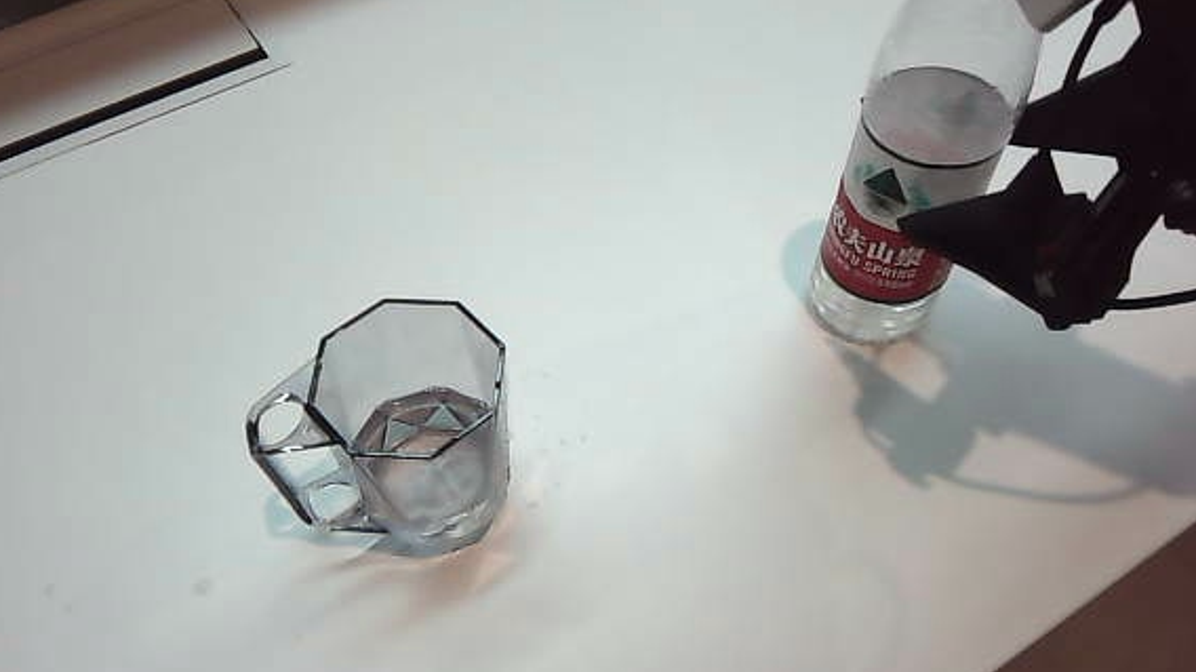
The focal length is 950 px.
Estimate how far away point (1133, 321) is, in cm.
51.0
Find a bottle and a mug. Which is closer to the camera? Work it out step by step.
Bottle: at (950, 85), depth ≈ 38.0 cm
Mug: at (396, 418), depth ≈ 46.3 cm
Depths: 38.0 < 46.3
Closer: bottle
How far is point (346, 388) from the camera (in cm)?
41.6
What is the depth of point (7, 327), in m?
0.54
